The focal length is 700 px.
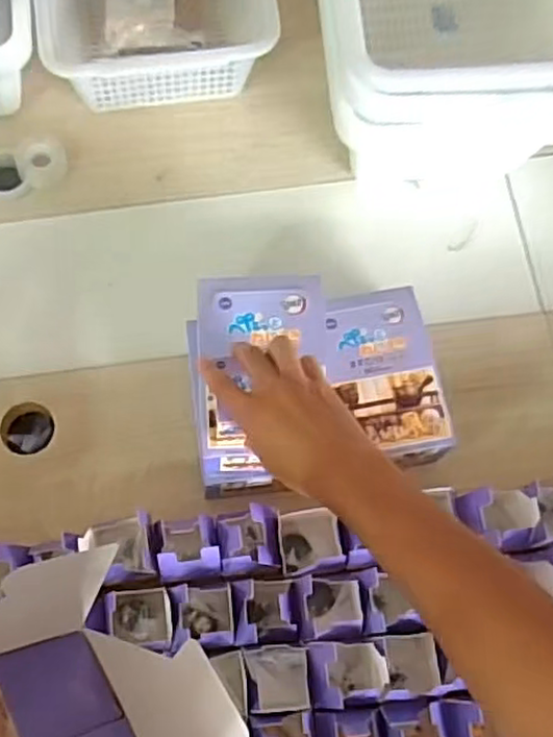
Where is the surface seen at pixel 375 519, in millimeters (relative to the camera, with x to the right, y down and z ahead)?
(59, 92, 420)

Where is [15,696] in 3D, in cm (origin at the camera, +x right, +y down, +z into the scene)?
(-14.2, 17.8, 34.8)

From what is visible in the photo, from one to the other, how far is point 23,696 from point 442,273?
69.0 cm

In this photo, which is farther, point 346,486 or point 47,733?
point 346,486

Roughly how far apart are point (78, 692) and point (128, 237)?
57.2 centimetres

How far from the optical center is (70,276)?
2.676 ft

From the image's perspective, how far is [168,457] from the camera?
2.461 ft

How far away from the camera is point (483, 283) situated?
2.891 ft

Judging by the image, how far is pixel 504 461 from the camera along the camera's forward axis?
79.1cm

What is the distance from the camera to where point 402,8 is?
2.967 feet

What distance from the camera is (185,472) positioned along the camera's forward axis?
745 millimetres

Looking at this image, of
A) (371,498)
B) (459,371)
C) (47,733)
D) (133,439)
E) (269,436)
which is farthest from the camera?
(459,371)

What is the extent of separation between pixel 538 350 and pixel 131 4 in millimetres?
651

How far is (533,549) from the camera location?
26.35 inches

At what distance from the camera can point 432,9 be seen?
91.0 cm

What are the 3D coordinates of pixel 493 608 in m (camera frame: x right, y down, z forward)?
(0.110, 0.123, 0.354)

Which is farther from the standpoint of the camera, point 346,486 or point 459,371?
point 459,371

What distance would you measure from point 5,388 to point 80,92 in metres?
0.36

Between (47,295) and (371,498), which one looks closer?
(371,498)

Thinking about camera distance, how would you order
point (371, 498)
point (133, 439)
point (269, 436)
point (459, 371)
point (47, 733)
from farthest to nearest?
1. point (459, 371)
2. point (133, 439)
3. point (269, 436)
4. point (371, 498)
5. point (47, 733)

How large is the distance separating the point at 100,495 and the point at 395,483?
1.318ft

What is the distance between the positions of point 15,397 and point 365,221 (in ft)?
1.51

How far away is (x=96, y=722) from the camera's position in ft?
1.17
